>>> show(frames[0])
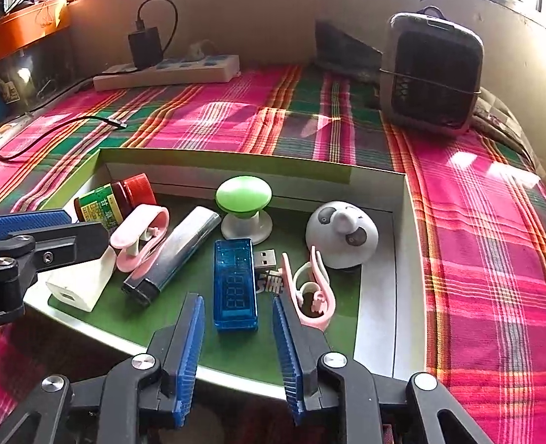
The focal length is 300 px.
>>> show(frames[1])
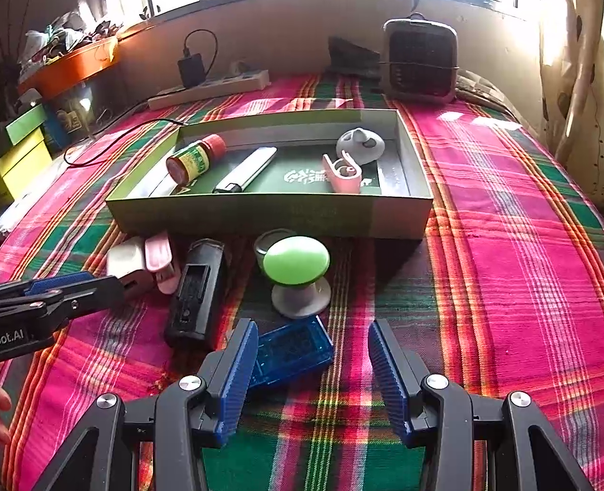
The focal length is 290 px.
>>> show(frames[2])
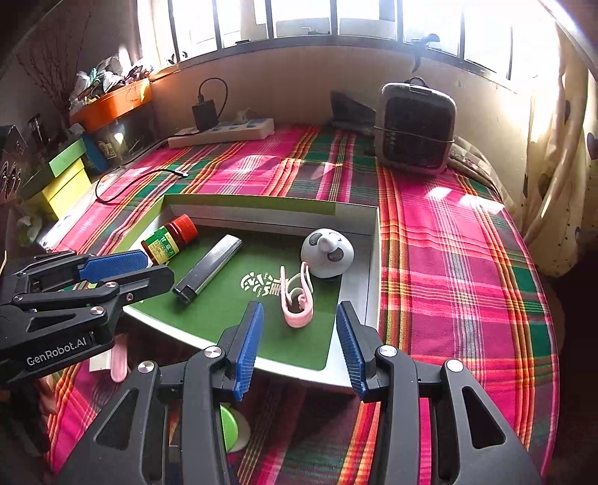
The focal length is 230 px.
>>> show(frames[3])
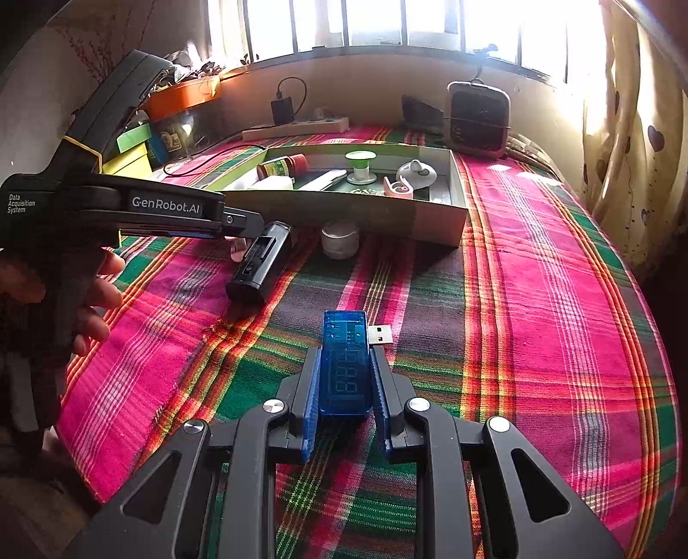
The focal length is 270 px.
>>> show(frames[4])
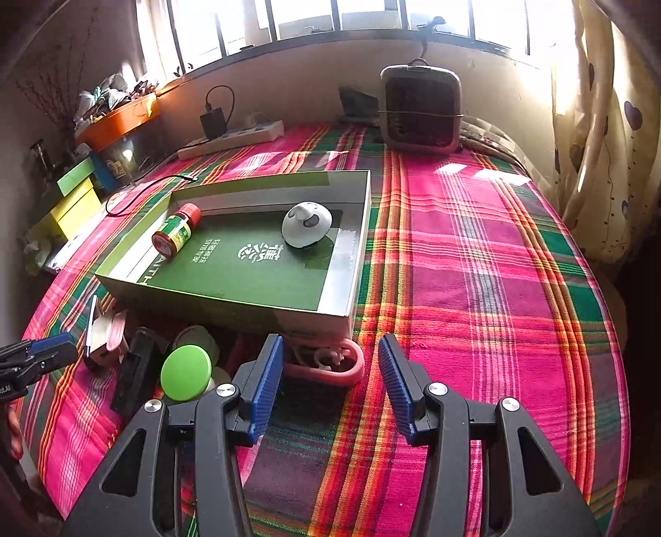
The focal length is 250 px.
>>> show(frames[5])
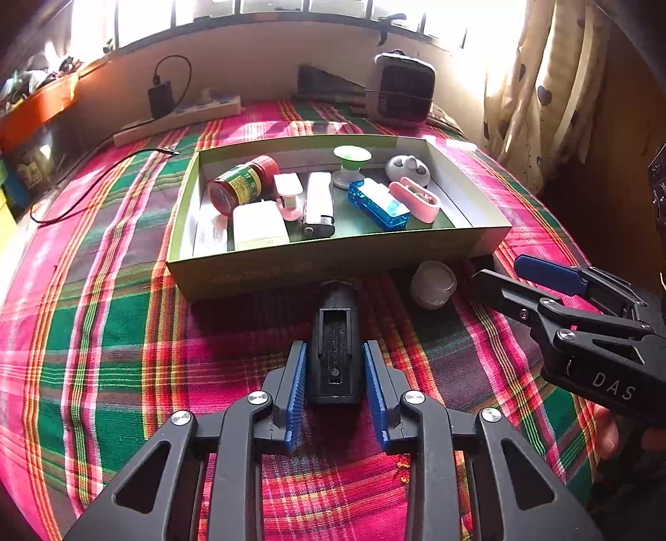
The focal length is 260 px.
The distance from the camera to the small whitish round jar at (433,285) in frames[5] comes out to 14.4 centimetres.
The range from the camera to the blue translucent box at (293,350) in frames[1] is 12.9 centimetres.
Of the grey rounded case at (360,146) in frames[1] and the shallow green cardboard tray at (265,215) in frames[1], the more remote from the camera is the grey rounded case.
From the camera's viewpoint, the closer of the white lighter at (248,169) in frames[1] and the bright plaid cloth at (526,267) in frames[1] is the bright plaid cloth.
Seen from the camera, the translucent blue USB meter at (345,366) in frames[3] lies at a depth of 11.0 centimetres.
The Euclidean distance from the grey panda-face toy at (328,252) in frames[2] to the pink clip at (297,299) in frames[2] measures 4.3 centimetres.
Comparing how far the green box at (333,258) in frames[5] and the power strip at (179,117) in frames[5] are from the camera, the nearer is the green box.
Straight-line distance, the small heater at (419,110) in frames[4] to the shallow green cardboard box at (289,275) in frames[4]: 28.3 centimetres.
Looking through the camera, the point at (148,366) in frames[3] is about 12.9 centimetres away.
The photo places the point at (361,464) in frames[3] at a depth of 9.3 centimetres.
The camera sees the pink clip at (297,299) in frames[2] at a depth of 16.6 centimetres.
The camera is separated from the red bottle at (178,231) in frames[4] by 21.2 centimetres.
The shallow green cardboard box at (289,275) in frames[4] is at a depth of 18.4 centimetres.
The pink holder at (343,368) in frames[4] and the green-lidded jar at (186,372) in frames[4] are 8.2 centimetres apart.
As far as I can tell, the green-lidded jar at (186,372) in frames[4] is 10.9 centimetres from the camera.
